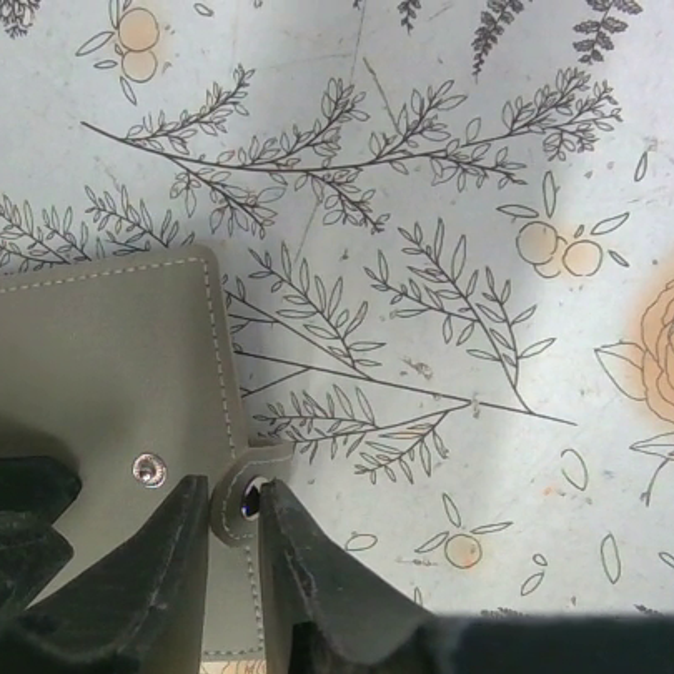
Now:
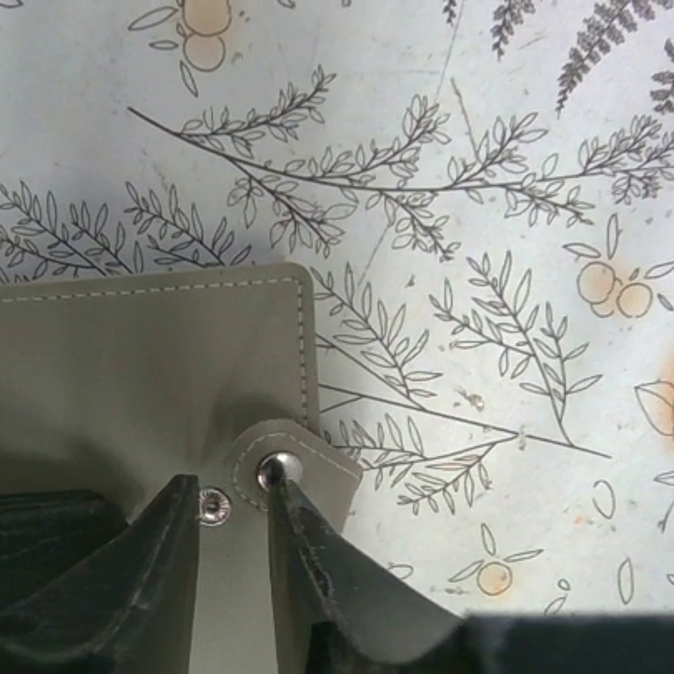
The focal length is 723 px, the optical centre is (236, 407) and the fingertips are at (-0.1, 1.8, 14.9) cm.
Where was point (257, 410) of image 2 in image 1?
[180, 382]
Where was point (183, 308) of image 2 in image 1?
[110, 292]
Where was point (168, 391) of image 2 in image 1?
[115, 365]
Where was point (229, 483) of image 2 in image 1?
[163, 448]
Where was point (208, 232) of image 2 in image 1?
[156, 223]
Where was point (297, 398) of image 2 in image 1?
[212, 369]
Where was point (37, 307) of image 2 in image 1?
[0, 298]
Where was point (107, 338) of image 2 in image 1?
[57, 324]
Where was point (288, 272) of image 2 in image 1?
[194, 252]
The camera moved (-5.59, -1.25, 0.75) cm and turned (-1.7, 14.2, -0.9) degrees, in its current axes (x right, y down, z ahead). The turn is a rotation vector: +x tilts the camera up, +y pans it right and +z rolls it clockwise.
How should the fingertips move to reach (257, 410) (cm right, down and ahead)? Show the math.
Match in image 1: (180, 382)
Lens distortion: small
Without the rotation = (180, 382) rotated by (1.7, -14.2, 0.9) degrees = (-7, 356)
Disparity in x = -7 - 257 = -264 px
Pixels from centre = -7 - 236 = -243 px
Depth = (focal length × move right - pixels from centre × move ahead) / disparity = (723 × (-5.59) - (-243) × 0.75) / (-264) = (-4041.57 - (-182.25)) / (-264) = -3859.32 / (-264) = 14.6 cm
Right of the camera = (x - centre x) × depth / focal length = (257 - 236) × 14.6 / 723 = 0.4 cm
Down from the camera = (y - centre y) × depth / focal length = (410 - 407) × 14.6 / 723 = 0.1 cm
Offset = (right, down, depth) - fingertips = (0.4, 0.1, 14.6) - (-0.1, 1.8, 14.9) = (0.5, -1.7, -0.3) cm
Between the fingers? maybe
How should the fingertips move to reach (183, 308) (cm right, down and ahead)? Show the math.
Match in image 1: (110, 292)
Lens distortion: small
Without the rotation = (110, 292) rotated by (1.7, -14.2, 0.9) degrees = (-86, 256)
Disparity in x = -86 - 183 = -269 px
Pixels from centre = -86 - 236 = -322 px
Depth = (focal length × move right - pixels from centre × move ahead) / disparity = (723 × (-5.59) - (-322) × 0.75) / (-269) = (-4041.57 - (-241.5)) / (-269) = -3800.07 / (-269) = 14.1 cm
Right of the camera = (x - centre x) × depth / focal length = (183 - 236) × 14.1 / 723 = -1.0 cm
Down from the camera = (y - centre y) × depth / focal length = (308 - 407) × 14.1 / 723 = -1.9 cm
Offset = (right, down, depth) - fingertips = (-1.0, -1.9, 14.1) - (-0.1, 1.8, 14.9) = (-0.9, -3.7, -0.8) cm
Between the fingers? no
